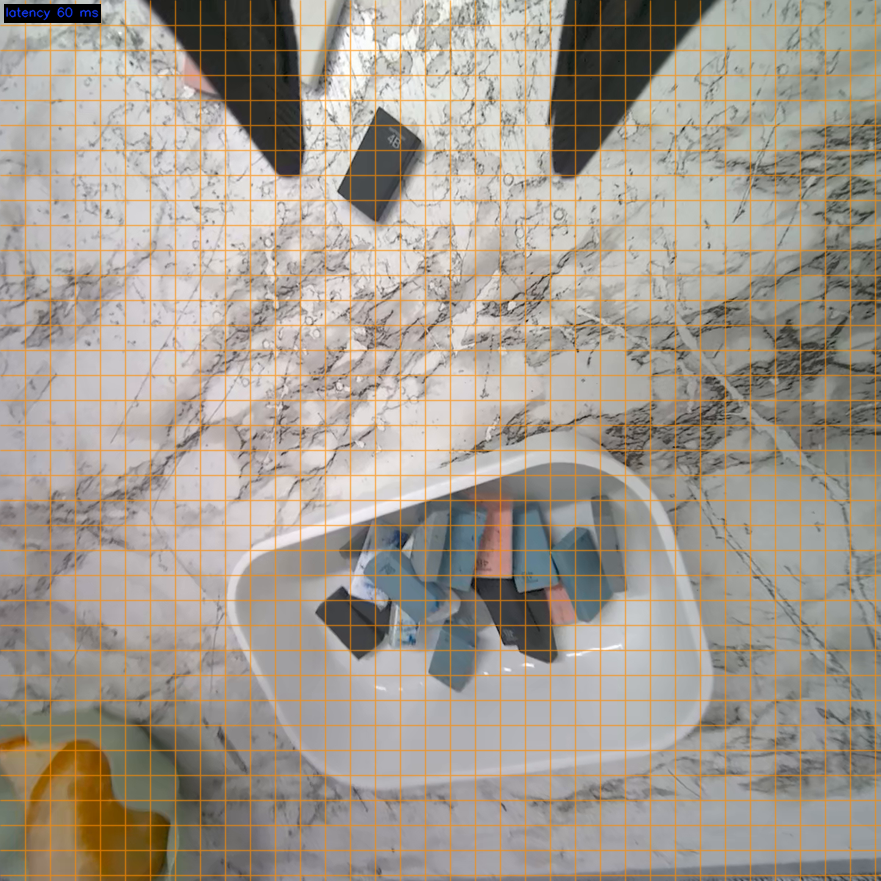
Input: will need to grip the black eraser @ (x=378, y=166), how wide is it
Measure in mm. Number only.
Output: 27
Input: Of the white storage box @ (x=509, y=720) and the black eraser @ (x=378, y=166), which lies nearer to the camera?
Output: black eraser
